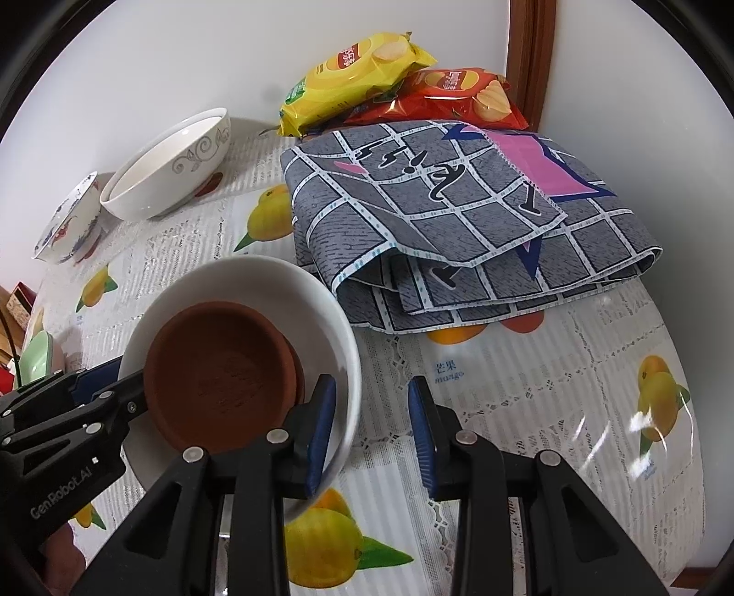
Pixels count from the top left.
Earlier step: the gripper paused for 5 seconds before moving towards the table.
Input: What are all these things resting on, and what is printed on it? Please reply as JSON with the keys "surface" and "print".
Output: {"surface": "table with a light patterned covering", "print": "yellow-orange fruit with green leaves"}
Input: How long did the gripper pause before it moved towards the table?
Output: 5 seconds
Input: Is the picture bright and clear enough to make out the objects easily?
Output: Yes, it is well lit and fairly sharp, with some shiny glare on the right side of the table.
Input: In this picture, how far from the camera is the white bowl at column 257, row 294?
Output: around 12.5 cm
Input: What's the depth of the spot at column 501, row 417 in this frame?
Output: around 13.2 cm
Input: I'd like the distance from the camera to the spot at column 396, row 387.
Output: around 14.6 cm
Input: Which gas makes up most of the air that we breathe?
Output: Nitrogen
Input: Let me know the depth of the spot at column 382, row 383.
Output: around 14.8 cm
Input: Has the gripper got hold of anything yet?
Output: No, its jaws are open and nothing is clamped between them.
